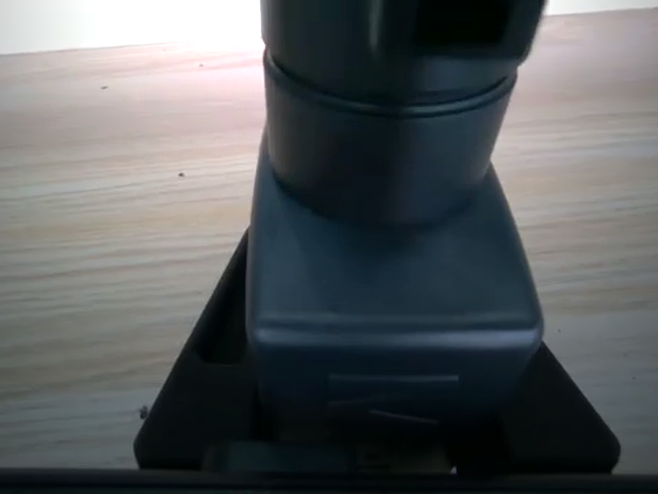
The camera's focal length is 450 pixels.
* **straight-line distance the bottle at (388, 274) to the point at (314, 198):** 1.7cm
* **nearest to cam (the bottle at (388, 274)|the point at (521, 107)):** The bottle at (388, 274)
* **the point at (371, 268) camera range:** 6.8cm
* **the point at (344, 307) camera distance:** 6.4cm
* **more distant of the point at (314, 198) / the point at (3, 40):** The point at (3, 40)
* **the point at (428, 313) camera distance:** 6.4cm
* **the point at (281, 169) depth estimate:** 7.2cm
